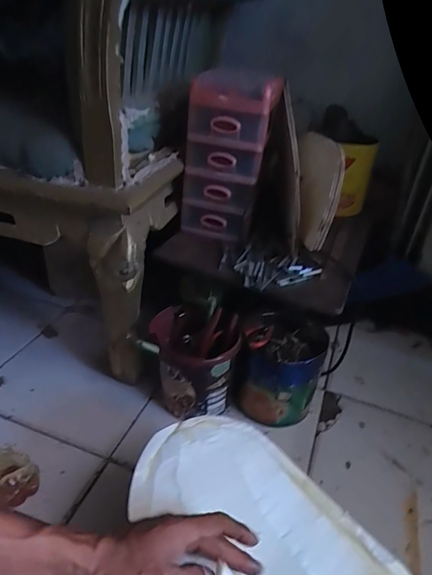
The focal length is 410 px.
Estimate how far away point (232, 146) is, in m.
0.69
